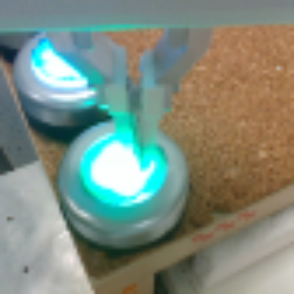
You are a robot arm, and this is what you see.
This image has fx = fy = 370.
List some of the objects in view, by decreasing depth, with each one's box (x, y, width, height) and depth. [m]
silver round push light: [14, 35, 88, 91], 0.208 m
silver round push light: [60, 122, 129, 126], 0.174 m

